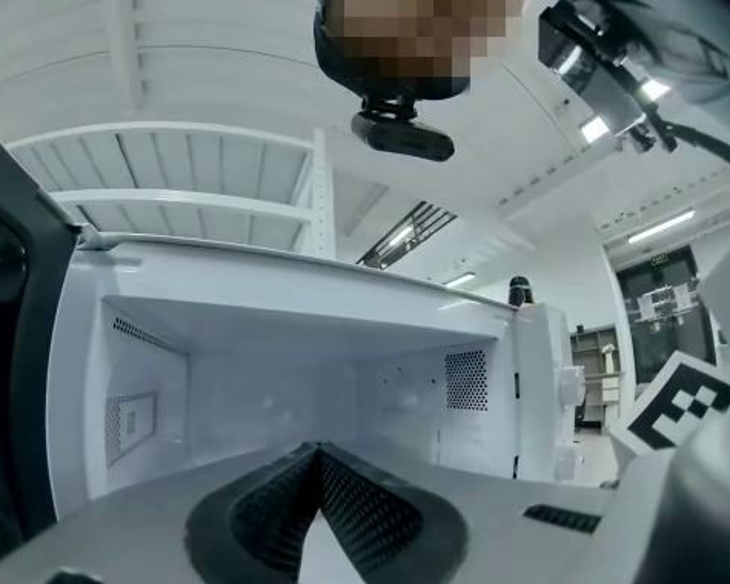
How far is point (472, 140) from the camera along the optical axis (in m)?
2.044

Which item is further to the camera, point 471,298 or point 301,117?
point 301,117

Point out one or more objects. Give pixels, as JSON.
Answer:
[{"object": "white slatted ceiling", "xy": [208, 31]}]

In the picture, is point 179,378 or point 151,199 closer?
point 179,378

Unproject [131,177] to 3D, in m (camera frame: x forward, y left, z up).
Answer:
(0.824, 1.190, 0.695)

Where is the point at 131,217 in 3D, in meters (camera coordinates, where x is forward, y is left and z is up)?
(0.630, 0.888, 0.346)

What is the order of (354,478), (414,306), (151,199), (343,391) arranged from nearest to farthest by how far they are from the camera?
(354,478) → (414,306) → (343,391) → (151,199)

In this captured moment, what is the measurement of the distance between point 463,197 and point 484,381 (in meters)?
2.887

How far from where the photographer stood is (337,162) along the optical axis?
191.0 centimetres

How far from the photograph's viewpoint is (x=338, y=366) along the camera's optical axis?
37.2 centimetres

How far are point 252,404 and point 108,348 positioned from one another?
264 mm

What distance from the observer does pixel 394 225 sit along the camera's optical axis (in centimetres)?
491.4

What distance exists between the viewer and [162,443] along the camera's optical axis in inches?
6.66

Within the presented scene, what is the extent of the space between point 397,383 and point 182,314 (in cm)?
26.9

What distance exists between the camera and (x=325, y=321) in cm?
12.9

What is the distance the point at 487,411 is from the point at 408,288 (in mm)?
138

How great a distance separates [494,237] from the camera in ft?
10.835

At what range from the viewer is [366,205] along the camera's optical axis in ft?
14.352
